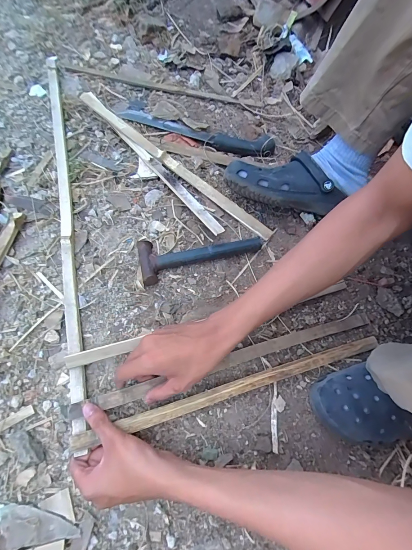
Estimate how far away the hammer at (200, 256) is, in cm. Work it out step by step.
Edge pixels: (137, 251), (261, 248)
Real size parallel to the image plane ~ 23.5 cm
Apparent size = sqrt((261 - 137)**2 + (251 - 248)**2) = 124 px
Focal length ~ 280 px
Depth = focal length * real size / apparent size = 280 * 23.5 / 124 = 53.1 cm
